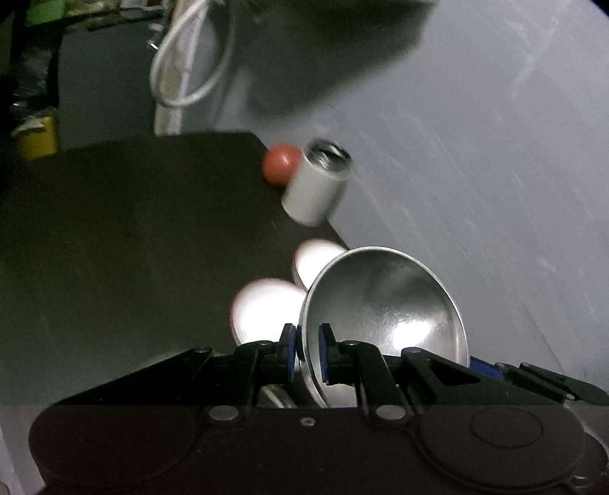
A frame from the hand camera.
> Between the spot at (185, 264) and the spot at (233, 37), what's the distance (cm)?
Straight line: 50.6 centimeters.
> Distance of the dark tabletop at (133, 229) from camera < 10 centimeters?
No
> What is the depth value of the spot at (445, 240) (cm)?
Its depth is about 29.8 centimeters.
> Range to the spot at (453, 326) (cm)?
About 17.7 centimeters.
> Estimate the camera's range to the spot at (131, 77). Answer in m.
0.675 meters from the camera.
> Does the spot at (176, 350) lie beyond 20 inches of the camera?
No
